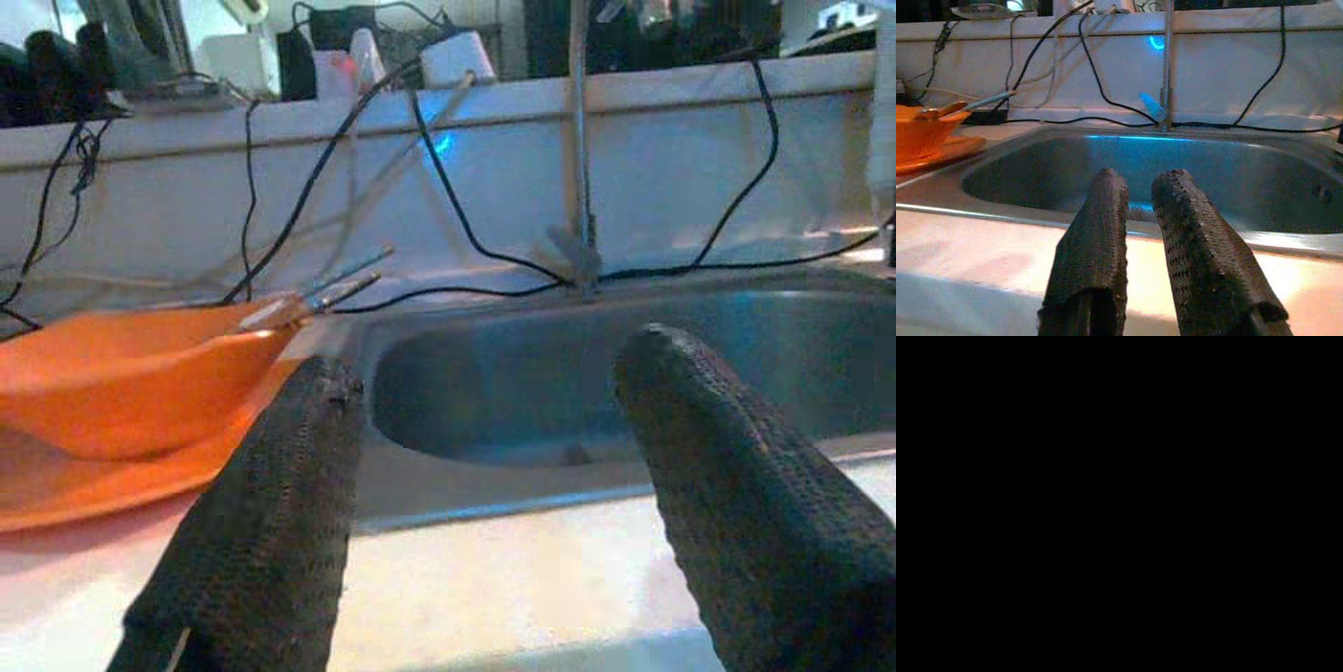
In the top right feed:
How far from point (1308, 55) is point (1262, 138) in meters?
0.184

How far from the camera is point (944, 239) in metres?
0.210

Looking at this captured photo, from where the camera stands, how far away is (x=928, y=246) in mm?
203

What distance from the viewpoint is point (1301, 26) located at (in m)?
0.507

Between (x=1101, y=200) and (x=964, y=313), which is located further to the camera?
(x=964, y=313)

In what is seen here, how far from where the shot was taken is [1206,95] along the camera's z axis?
23.74 inches

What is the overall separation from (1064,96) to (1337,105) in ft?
1.897

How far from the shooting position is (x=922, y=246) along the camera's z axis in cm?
20.3

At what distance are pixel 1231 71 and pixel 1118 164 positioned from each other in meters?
0.299

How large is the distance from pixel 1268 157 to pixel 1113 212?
0.484m

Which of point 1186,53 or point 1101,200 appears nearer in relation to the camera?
point 1101,200

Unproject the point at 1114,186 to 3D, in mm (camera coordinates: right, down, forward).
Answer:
(-1, 7, 91)

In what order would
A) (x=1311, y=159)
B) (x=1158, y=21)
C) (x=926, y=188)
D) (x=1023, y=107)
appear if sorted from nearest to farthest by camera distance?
(x=926, y=188)
(x=1311, y=159)
(x=1158, y=21)
(x=1023, y=107)

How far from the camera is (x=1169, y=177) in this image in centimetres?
9.8

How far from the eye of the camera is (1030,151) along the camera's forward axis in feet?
1.697

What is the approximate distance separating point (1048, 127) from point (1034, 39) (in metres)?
0.196

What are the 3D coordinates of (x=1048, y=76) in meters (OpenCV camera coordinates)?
(-0.167, -0.208, 0.661)

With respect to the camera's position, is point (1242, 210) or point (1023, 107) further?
point (1023, 107)

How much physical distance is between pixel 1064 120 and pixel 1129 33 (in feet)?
0.810

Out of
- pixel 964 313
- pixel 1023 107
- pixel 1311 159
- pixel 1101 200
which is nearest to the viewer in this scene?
pixel 1101 200

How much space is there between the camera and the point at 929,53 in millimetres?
704

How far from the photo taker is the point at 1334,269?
6.75 inches

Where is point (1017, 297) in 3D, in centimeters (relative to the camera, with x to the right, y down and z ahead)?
(-5.8, 7.5, 15.9)
